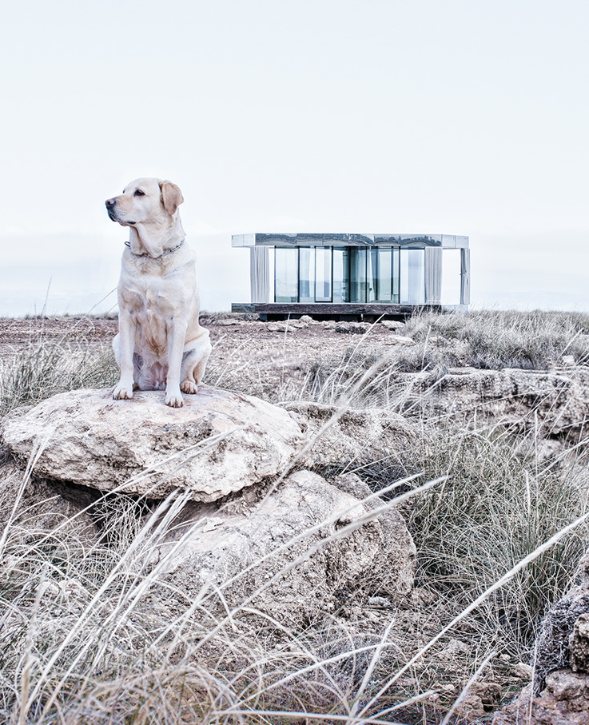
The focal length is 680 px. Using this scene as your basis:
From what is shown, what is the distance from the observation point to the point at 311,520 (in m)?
3.19

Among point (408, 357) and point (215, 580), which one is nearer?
point (215, 580)

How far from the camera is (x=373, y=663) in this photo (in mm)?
1484

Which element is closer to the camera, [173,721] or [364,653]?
[173,721]

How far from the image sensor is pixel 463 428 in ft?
15.2

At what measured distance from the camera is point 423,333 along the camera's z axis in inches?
453

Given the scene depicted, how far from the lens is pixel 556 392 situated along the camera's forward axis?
19.7 feet

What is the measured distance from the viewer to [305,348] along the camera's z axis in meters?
10.2

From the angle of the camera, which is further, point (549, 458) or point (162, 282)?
point (549, 458)

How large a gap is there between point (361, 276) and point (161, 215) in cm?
1945

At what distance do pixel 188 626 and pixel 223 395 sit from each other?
147 centimetres

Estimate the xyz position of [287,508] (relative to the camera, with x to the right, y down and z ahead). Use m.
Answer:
(-0.03, 0.70, 3.24)

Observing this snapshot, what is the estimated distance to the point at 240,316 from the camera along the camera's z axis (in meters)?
21.1

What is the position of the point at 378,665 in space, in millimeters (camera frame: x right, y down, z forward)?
(339, 1224, 2736)

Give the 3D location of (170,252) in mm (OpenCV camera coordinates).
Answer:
(-604, -538, 3330)

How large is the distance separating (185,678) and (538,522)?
2417 millimetres

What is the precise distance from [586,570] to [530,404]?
4.19 m

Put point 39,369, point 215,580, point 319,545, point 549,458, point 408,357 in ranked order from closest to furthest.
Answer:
point 319,545 < point 215,580 < point 39,369 < point 549,458 < point 408,357

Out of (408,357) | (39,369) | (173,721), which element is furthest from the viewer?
(408,357)

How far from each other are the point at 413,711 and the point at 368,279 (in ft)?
66.7

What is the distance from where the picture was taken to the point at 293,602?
9.80 ft

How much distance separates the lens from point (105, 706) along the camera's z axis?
145 centimetres

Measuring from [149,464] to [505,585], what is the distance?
184cm
